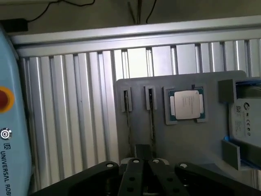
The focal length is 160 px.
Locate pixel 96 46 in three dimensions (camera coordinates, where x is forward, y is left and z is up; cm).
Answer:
(25.7, 5.4, 8.5)

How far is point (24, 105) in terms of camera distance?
0.234 m

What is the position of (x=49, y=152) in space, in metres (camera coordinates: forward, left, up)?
(0.257, 0.130, -0.085)

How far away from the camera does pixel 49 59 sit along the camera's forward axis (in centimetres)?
25.8

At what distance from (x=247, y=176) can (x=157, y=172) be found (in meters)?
0.250

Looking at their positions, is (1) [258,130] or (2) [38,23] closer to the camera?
(1) [258,130]

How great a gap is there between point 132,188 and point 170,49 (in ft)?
0.753

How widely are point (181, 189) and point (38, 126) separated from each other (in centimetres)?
25.1

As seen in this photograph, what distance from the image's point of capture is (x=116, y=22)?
3.587 feet

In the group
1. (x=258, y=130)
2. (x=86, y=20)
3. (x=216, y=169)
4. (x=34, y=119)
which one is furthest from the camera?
(x=86, y=20)

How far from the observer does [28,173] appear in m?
0.229

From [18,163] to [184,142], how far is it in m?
0.246

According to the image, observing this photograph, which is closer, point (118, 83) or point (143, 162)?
point (143, 162)

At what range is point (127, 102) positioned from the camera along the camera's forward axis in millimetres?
227

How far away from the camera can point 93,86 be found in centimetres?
25.8

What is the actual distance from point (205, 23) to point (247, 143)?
0.188m

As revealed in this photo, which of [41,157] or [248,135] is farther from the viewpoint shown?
[41,157]

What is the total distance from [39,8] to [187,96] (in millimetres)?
1284

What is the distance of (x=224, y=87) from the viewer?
233 millimetres

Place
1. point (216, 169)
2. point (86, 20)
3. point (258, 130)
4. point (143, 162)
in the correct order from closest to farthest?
point (143, 162) < point (258, 130) < point (216, 169) < point (86, 20)

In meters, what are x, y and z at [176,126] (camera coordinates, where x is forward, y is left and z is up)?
(0.252, -0.073, -0.042)

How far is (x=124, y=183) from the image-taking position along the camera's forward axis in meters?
0.079

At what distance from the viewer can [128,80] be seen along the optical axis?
25.2cm
